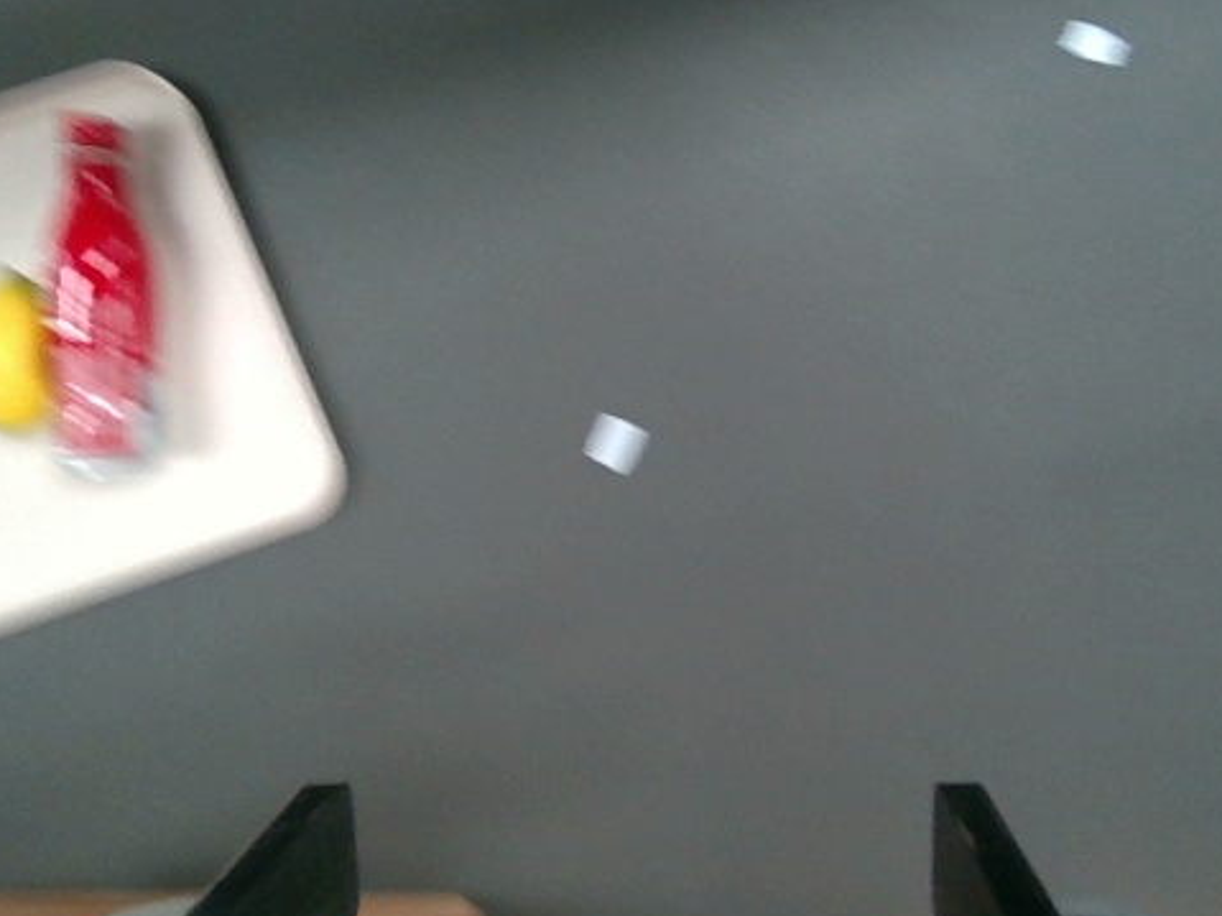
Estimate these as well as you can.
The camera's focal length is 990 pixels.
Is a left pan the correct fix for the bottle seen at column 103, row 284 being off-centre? yes
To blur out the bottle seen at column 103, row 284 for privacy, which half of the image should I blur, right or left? left
